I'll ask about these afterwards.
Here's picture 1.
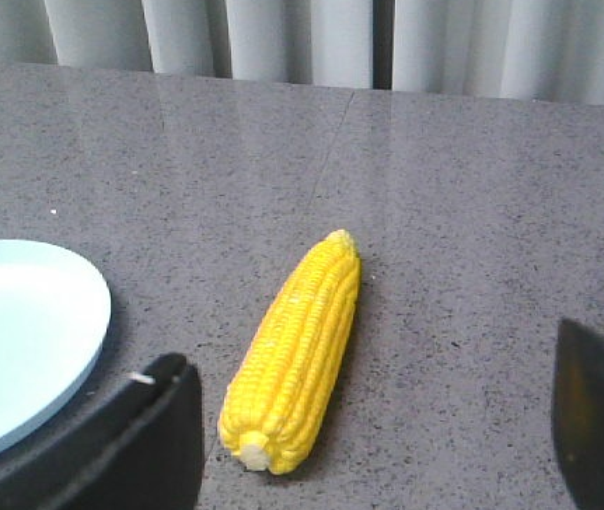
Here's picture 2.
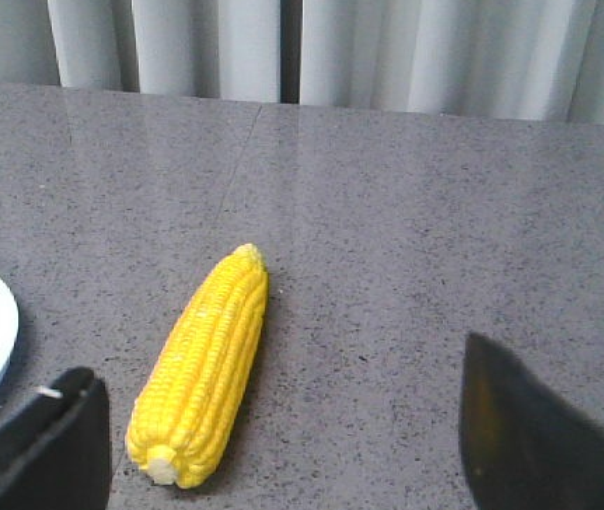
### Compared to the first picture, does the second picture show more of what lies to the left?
no

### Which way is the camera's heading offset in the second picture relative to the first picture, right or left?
right

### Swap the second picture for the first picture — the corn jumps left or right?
right

